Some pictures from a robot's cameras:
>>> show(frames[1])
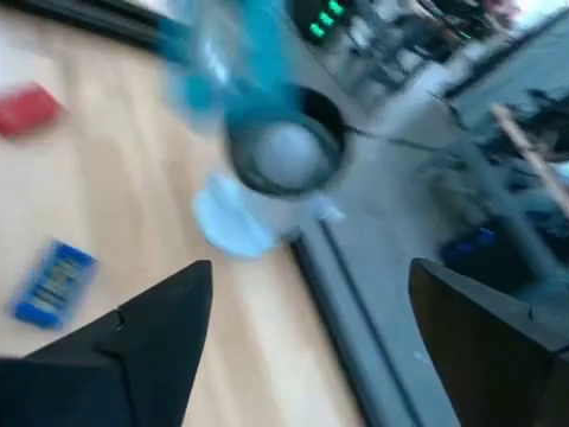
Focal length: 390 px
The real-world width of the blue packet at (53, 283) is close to 3.9 cm.
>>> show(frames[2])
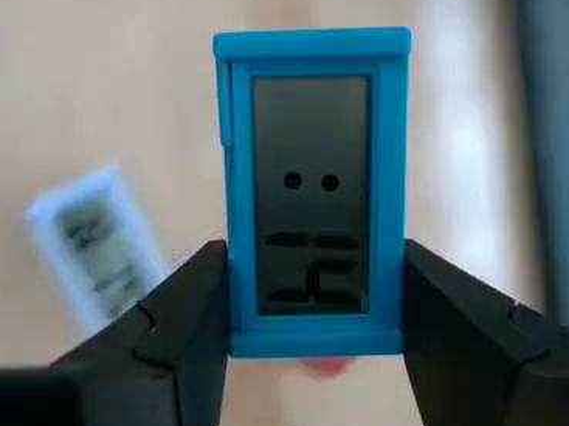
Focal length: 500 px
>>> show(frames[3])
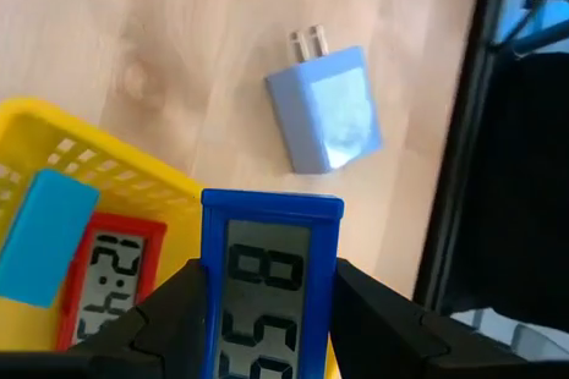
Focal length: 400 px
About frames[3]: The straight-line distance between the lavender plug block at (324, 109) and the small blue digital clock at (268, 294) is 13.4 cm.
